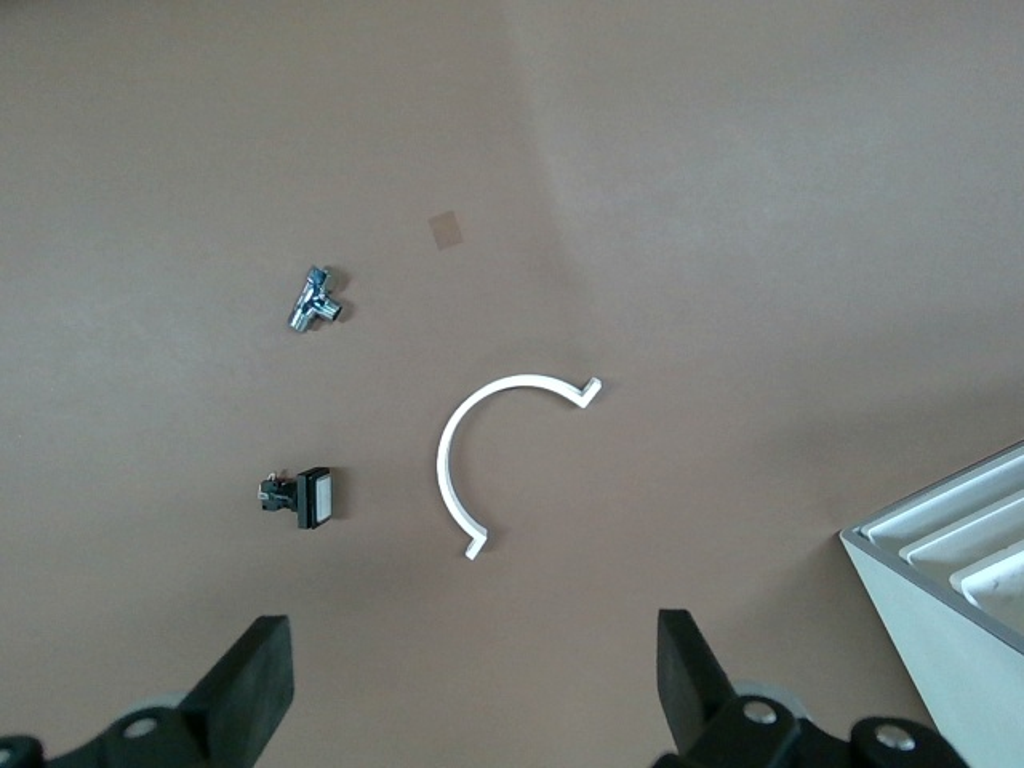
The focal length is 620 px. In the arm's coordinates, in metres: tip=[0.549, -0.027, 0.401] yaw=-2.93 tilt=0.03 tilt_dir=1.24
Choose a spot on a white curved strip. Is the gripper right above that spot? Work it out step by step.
White curved strip: pixel (581, 399)
Spot straight below the gripper: (513, 408)
Gap right in the image ~ 0.060 m
Gap up in the image ~ 0.010 m
Image right, in the arm's axes = (cos(yaw), sin(yaw)) = (cos(-2.93), sin(-2.93)) = (-0.978, -0.210)
Image up, in the arm's axes = (-sin(yaw), cos(yaw)) = (0.210, -0.978)
Move = gap right * image right + gap up * image up = 0.060 * (-0.978, -0.210) + 0.010 * (0.210, -0.978) = (-0.057, -0.022) m
Target = tip + move = (0.549, -0.027) + (-0.057, -0.022) = (0.492, -0.049) m
Length of the move = sqrt((-0.057)**2 + (-0.022)**2) = 0.061 m
Lined up (within 0.02 m)? 0.061 >= 0.02, so no
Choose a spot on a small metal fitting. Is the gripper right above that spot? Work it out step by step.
Small metal fitting: pixel (314, 304)
Spot straight below the gripper: (513, 408)
Gap right in the image ~ -0.175 m
Gap up in the image ~ 0.097 m
Image right, in the arm's axes = (cos(yaw), sin(yaw)) = (cos(-2.93), sin(-2.93)) = (-0.978, -0.210)
Image up, in the arm's axes = (-sin(yaw), cos(yaw)) = (0.210, -0.978)
Move = gap right * image right + gap up * image up = -0.175 * (-0.978, -0.210) + 0.097 * (0.210, -0.978) = (0.192, -0.058) m
Target = tip + move = (0.549, -0.027) + (0.192, -0.058) = (0.741, -0.085) m
Length of the move = sqrt(0.192**2 + (-0.058)**2) = 0.201 m
Lined up (within 0.02 m)? 0.201 >= 0.02, so no
